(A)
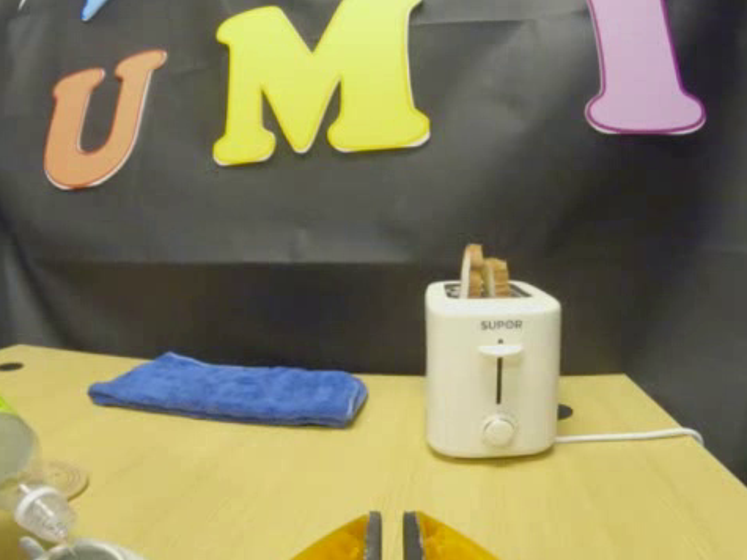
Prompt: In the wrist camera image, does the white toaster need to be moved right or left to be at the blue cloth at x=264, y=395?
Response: Left.

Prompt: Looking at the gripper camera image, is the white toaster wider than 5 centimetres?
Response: Yes.

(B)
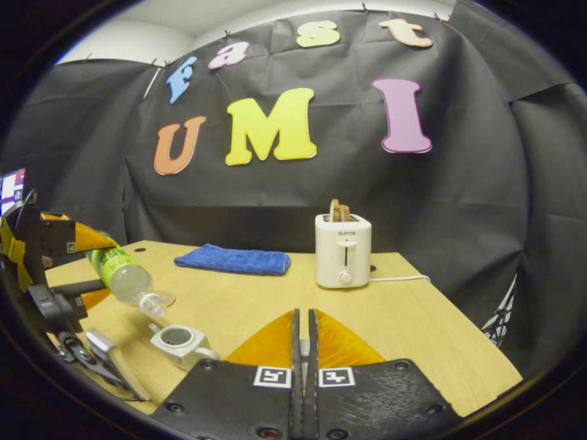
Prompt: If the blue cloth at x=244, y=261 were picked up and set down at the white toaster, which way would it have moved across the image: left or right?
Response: Right.

